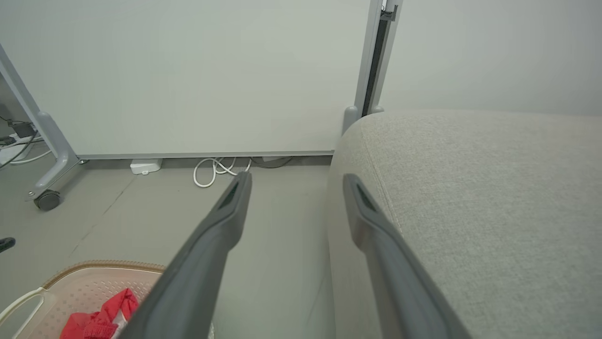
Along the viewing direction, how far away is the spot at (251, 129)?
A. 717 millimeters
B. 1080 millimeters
A. 717 millimeters
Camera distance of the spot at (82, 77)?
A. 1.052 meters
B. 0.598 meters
B. 0.598 meters
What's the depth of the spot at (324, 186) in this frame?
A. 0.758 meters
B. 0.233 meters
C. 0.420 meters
A. 0.758 meters
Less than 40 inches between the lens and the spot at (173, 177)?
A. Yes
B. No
A. Yes
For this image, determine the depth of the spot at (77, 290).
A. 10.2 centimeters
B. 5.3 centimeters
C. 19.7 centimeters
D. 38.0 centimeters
D. 38.0 centimeters
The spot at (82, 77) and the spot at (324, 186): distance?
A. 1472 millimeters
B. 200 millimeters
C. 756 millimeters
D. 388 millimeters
C. 756 millimeters
